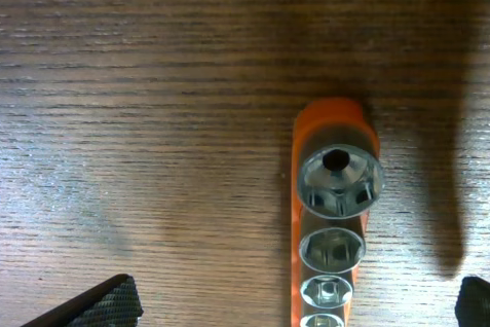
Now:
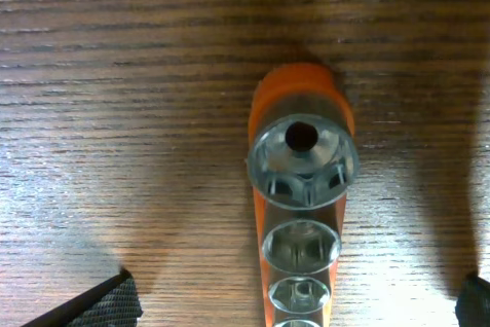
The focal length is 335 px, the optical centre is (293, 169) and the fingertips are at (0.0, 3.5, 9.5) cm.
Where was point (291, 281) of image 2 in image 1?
[318, 281]
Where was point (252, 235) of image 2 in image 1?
[283, 240]
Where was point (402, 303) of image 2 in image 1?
[413, 308]
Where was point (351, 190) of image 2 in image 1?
[374, 204]
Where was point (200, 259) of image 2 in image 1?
[235, 259]
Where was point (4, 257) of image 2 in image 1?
[66, 250]
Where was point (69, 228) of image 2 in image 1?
[124, 227]
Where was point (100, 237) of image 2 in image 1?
[150, 236]
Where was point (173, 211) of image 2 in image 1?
[215, 216]
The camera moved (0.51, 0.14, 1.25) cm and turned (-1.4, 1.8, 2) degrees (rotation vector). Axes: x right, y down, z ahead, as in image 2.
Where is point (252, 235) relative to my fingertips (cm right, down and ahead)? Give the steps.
Match in image 1: (283, 240)
Lens distortion: small
Without the rotation = (283, 240) rotated by (1.4, -1.8, -2) degrees = (275, 232)
Shift in x = 275 - 252 = 23 px
Pixels from centre = 275 - 293 = -18 px
Depth = (focal length · move right - pixels from centre · move ahead) / shift = (335 · 0.51 - (-18) · 1.25) / 23 = (170.85 - (-22.5)) / 23 = 193.35 / 23 = 8.4 cm
Right of the camera = (x - centre x) · depth / focal length = (252 - 293) · 8.4 / 335 = -1.0 cm
Down from the camera = (y - centre y) · depth / focal length = (235 - 169) · 8.4 / 335 = 1.7 cm
Offset = (right, down, depth) - fingertips = (-1.0, 1.7, 8.4) - (0.0, 3.5, 9.5) = (-1.0, -1.8, -1.1) cm
Between the fingers? no
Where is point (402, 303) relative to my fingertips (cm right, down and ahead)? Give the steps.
Match in image 1: (413, 308)
Lens distortion: small
Without the rotation = (413, 308) rotated by (1.4, -1.8, -2) degrees = (405, 293)
Shift in y = 293 - 303 = -10 px
Pixels from centre = 293 - 169 = 124 px
Depth = (focal length · move down - pixels from centre · move ahead) / shift = (335 · 0.14 - 124 · 1.25) / (-10) = (46.9 - 155) / (-10) = -108.1 / (-10) = 10.8 cm
Right of the camera = (x - centre x) · depth / focal length = (402 - 293) · 10.8 / 335 = 3.5 cm
Down from the camera = (y - centre y) · depth / focal length = (303 - 169) · 10.8 / 335 = 4.3 cm
Offset = (right, down, depth) - fingertips = (3.5, 4.3, 10.8) - (0.0, 3.5, 9.5) = (3.5, 0.8, 1.3) cm
Between the fingers? maybe
